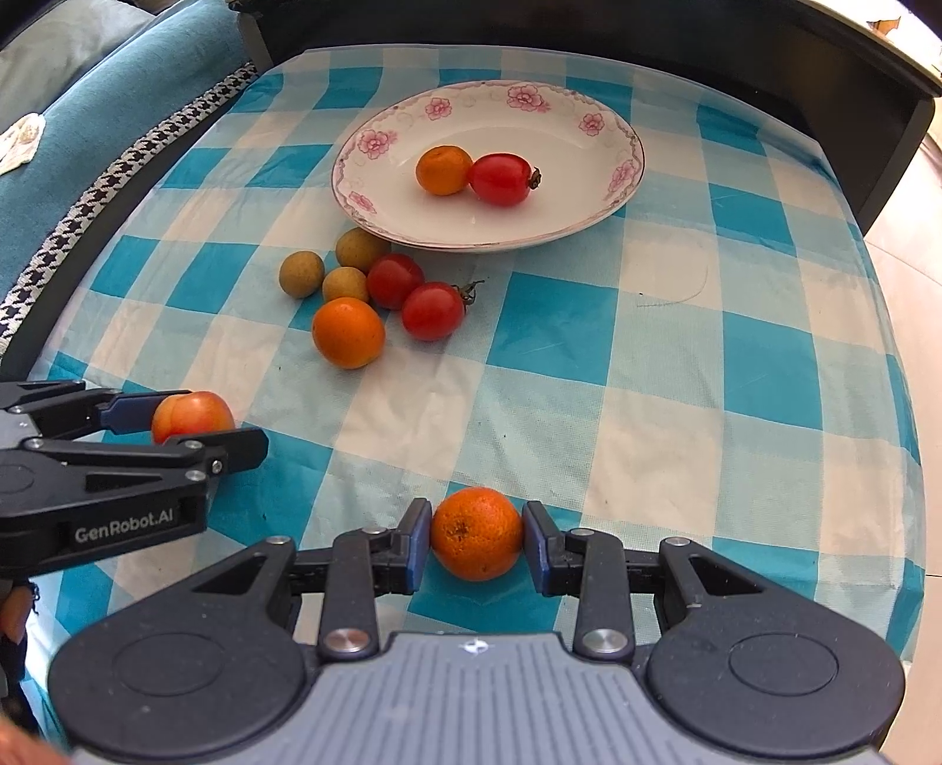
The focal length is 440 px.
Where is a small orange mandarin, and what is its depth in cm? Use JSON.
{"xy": [476, 533], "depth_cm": 12.9}
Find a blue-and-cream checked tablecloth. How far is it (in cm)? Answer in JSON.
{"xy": [648, 376], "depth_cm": 18.9}
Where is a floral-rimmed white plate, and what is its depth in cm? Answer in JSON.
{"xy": [613, 193], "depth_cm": 20.8}
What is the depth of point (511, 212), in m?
0.23
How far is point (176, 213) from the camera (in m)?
0.27
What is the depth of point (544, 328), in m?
0.21
